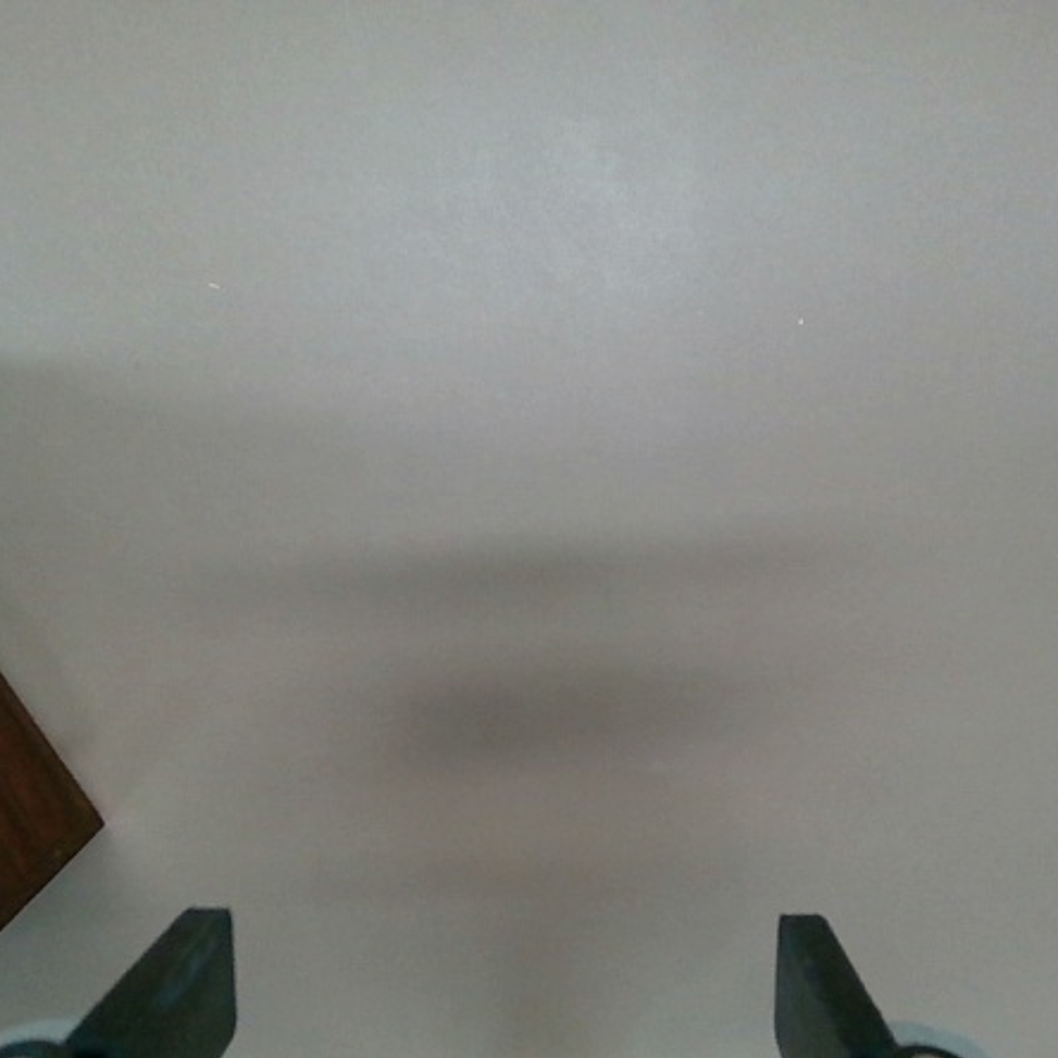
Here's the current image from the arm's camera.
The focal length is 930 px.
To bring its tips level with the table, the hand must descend four hundred nine millimetres.
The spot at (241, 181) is zero millimetres above the table.
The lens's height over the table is five hundred fifty-two millimetres.
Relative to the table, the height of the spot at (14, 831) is seventy-one millimetres.
